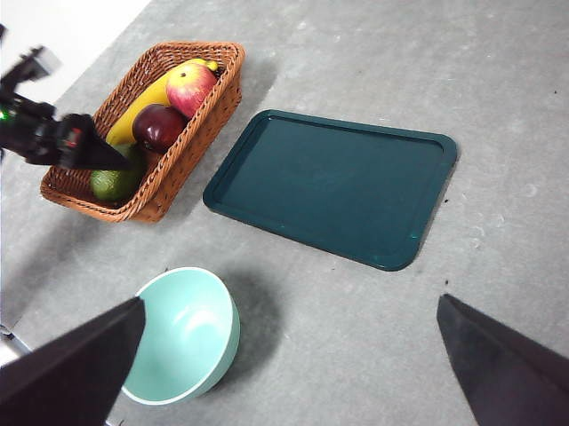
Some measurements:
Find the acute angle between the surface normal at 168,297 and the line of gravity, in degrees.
68 degrees.

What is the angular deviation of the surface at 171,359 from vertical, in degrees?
55 degrees.

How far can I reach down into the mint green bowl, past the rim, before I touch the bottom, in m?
0.05 m.

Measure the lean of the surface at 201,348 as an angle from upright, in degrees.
88 degrees.

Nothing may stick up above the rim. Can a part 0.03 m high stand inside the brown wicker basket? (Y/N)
Y.

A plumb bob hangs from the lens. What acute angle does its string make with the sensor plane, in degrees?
52 degrees.

